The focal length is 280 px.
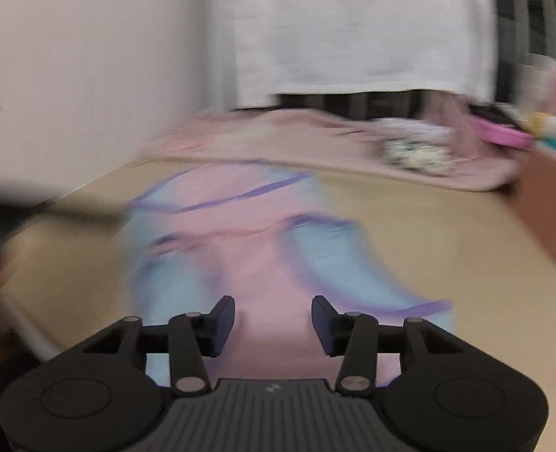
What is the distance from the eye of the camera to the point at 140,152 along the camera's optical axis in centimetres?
67.4

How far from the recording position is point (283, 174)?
0.510 m

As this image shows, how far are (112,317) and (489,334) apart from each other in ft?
1.106

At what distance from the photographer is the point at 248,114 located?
2.695 feet

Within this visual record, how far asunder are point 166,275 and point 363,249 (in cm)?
21.1

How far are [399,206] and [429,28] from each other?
0.529 metres

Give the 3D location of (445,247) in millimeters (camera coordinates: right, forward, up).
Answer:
(207, 304, -25)

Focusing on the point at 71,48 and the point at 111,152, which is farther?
the point at 111,152

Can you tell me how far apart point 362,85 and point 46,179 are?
0.781m

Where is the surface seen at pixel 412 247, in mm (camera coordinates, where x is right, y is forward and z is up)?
(158, 304, -24)

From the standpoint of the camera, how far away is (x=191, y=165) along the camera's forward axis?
57.6 cm

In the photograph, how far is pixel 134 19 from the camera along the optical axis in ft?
1.659

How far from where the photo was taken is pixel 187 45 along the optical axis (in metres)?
0.737

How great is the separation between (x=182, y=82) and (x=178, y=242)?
688 mm

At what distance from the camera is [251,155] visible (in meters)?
0.580

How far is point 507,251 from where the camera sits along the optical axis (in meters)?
0.291

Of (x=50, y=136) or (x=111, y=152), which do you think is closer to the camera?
(x=50, y=136)

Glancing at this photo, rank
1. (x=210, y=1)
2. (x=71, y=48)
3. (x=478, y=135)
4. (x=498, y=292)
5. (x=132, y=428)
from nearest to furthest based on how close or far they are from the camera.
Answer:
1. (x=132, y=428)
2. (x=498, y=292)
3. (x=71, y=48)
4. (x=478, y=135)
5. (x=210, y=1)

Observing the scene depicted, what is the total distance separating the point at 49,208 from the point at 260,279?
0.465 m

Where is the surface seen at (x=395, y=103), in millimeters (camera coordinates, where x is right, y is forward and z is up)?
(349, 730, 364)

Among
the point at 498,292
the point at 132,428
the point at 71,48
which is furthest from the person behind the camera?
the point at 71,48

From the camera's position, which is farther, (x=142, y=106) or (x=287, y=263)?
(x=142, y=106)

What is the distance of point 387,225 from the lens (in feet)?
1.145
